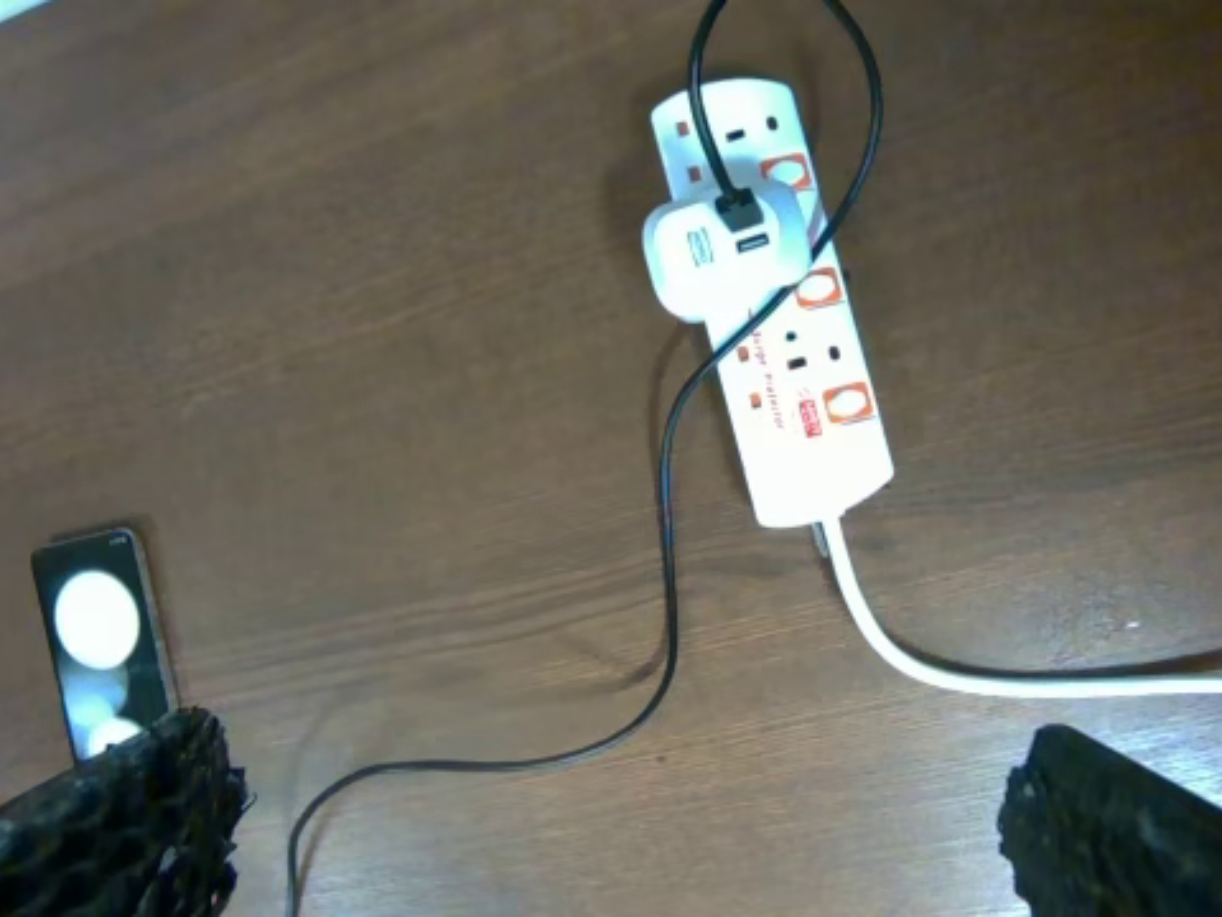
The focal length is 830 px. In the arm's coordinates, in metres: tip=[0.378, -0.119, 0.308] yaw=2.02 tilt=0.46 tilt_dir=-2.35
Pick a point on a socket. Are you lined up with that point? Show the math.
Socket: at (800, 393)
Going straight down, the gripper lands at: (741, 529)
Gap right in the picture: about 0.028 m
Gap up in the picture: about 0.065 m
Picture right, in the arm's axes = (cos(yaw), sin(yaw)) = (cos(2.02), sin(2.02)) = (-0.434, 0.901)
Picture up, in the arm's axes = (-sin(yaw), cos(yaw)) = (-0.901, -0.434)
Move = gap right * picture right + gap up * picture up = 0.028 * (-0.434, 0.901) + 0.065 * (-0.901, -0.434) = (-0.071, -0.003) m
New position = tip + move = (0.378, -0.119) + (-0.071, -0.003) = (0.307, -0.122) m
Length of the move = sqrt((-0.071)^2 + (-0.003)^2) = 0.071 m
Lined up (within 0.02 m)? 0.071 >= 0.02, so no
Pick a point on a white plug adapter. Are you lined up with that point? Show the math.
White plug adapter: at (721, 268)
Going straight down, the gripper lands at: (741, 529)
Gap right in the picture: about -0.006 m
Gap up in the picture: about 0.116 m
Picture right, in the arm's axes = (cos(yaw), sin(yaw)) = (cos(2.02), sin(2.02)) = (-0.434, 0.901)
Picture up, in the arm's axes = (-sin(yaw), cos(yaw)) = (-0.901, -0.434)
Move = gap right * picture right + gap up * picture up = -0.006 * (-0.434, 0.901) + 0.116 * (-0.901, -0.434) = (-0.102, -0.056) m
New position = tip + move = (0.378, -0.119) + (-0.102, -0.056) = (0.276, -0.175) m
Length of the move = sqrt((-0.102)^2 + (-0.056)^2) = 0.116 m
Lined up (within 0.02 m)? 0.116 >= 0.02, so no
